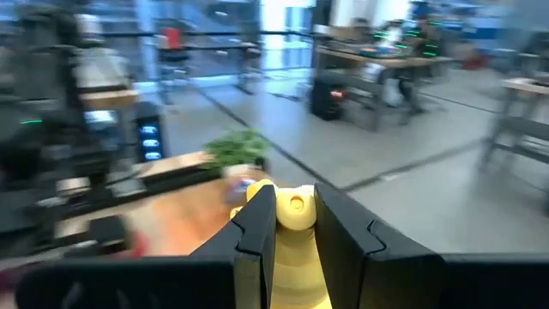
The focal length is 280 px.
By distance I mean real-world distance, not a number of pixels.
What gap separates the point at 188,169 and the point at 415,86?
11.306ft

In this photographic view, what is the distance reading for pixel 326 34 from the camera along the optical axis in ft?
13.95

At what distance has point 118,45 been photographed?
168.15 inches

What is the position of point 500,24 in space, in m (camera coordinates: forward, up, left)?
(4.591, 2.123, -3.786)

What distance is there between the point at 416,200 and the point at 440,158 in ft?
3.00

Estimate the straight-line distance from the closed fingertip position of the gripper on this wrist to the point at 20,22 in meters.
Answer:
0.50

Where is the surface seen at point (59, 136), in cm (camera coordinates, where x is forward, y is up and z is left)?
(34.0, 2.0, 26.3)

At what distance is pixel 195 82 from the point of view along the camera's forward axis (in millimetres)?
5044

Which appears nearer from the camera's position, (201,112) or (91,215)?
(91,215)

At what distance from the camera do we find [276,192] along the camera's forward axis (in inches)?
4.00

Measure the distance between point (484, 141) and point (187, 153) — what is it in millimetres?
3403

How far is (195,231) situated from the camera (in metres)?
0.59

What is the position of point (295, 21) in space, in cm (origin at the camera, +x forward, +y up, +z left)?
(533.1, 251.5, -43.3)

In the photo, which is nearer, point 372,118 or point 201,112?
point 372,118

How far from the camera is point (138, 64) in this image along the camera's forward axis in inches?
176.10

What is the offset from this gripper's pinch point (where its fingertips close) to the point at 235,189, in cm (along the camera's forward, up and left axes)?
(50.1, -6.2, 9.2)

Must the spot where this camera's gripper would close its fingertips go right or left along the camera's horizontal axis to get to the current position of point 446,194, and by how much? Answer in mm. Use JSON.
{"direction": "right", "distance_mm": 1417}

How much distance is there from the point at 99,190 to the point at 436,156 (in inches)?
120.30

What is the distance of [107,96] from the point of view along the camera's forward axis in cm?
142.3

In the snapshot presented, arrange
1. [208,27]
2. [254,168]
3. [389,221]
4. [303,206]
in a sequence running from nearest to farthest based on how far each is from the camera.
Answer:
[303,206]
[254,168]
[389,221]
[208,27]

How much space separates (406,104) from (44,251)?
3926 mm

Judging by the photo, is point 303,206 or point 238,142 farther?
point 238,142

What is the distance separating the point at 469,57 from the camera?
5.02m

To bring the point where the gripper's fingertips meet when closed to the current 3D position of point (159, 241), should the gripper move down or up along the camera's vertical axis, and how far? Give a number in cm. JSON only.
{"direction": "down", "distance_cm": 16.0}

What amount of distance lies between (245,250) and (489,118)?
4.98 metres

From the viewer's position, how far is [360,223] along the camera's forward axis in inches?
2.86

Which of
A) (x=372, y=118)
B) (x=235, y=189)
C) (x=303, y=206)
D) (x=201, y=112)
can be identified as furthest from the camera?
(x=201, y=112)
